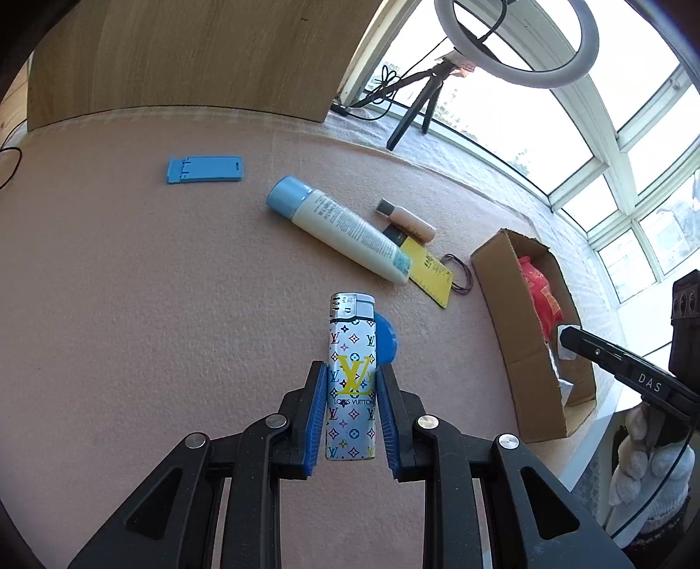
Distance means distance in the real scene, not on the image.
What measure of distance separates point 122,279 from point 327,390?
170 mm

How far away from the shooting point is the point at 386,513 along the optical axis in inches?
5.98

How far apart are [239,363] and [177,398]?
49 millimetres

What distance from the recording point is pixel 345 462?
161 mm

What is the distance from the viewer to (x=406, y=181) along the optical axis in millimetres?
347

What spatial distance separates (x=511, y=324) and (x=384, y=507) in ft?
0.756

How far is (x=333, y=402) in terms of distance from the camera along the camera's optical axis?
0.112 metres

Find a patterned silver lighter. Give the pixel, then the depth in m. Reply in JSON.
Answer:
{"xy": [351, 385], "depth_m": 0.116}

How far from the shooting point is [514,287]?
26.3cm

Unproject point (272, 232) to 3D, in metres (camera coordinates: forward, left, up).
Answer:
(0.218, 0.068, 0.056)

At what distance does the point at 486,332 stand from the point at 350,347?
0.223 meters

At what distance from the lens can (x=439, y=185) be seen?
38.8cm

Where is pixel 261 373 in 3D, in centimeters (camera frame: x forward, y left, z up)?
(16.7, 5.9, -4.9)

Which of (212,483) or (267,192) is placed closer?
(212,483)

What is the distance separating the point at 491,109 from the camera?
487 mm

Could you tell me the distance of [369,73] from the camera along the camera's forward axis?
0.344 metres

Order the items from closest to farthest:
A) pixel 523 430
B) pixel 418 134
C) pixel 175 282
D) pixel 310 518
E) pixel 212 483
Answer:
pixel 212 483, pixel 310 518, pixel 175 282, pixel 523 430, pixel 418 134

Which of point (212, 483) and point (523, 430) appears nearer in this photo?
point (212, 483)
